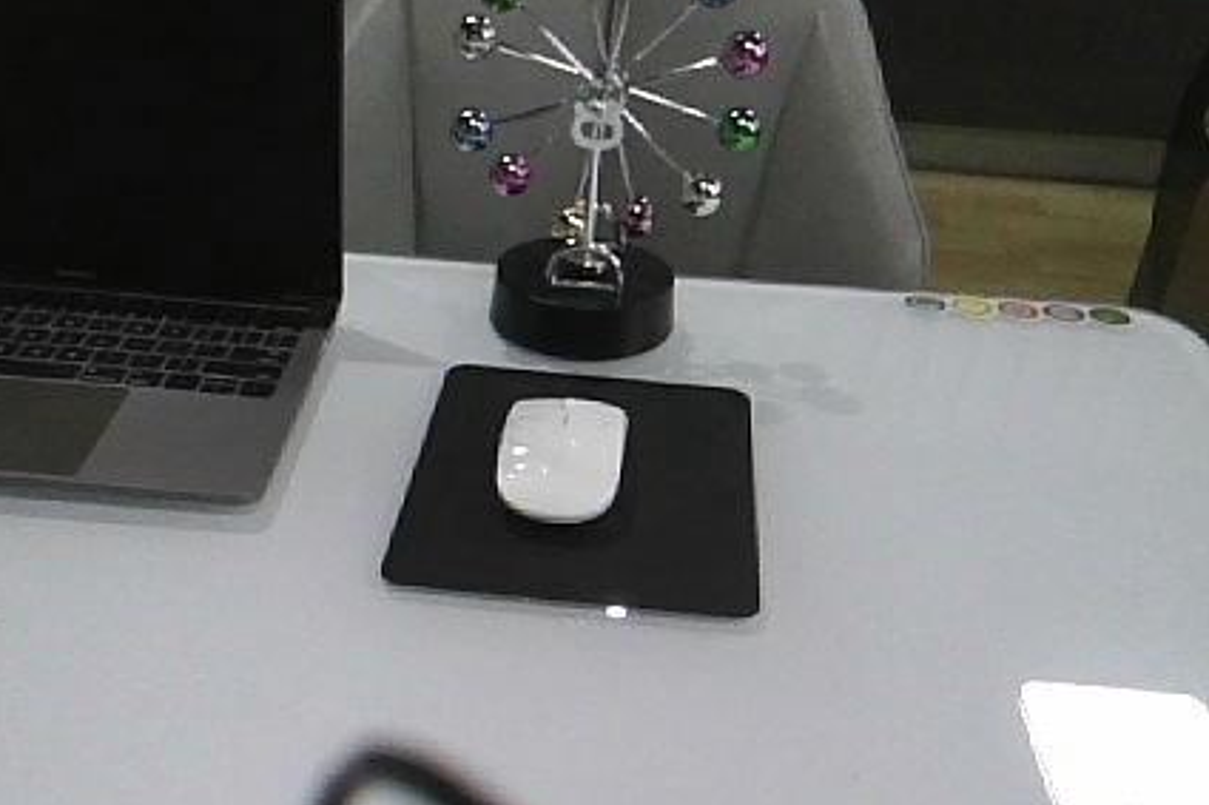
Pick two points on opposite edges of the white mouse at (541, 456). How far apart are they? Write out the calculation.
Physical size ≈ 5.7 cm
Opposite edges: (498, 450), (618, 469)
Size in pixels = sqrt((618 - 498)^2 + (469 - 450)^2) = 121 px
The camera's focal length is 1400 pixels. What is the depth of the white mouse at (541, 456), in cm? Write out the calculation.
Depth = focal length * physical size / size in pixels = 1400 * 5.7 / 121 = 66.0 cm
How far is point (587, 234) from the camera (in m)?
0.775
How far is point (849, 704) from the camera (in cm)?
54.6
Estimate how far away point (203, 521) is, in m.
0.627
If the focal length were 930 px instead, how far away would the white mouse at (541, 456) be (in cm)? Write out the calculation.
Depth = focal length * physical size / size in pixels = 930 * 5.7 / 121 = 43.8 cm
